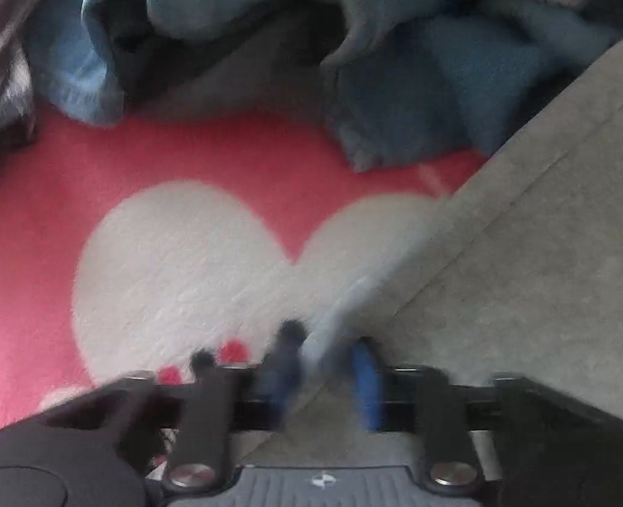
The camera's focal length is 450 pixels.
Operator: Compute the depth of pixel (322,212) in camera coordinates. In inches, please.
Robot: 5.7 inches
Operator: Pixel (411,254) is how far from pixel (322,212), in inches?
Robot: 1.3 inches
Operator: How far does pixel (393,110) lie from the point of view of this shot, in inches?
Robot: 5.2 inches
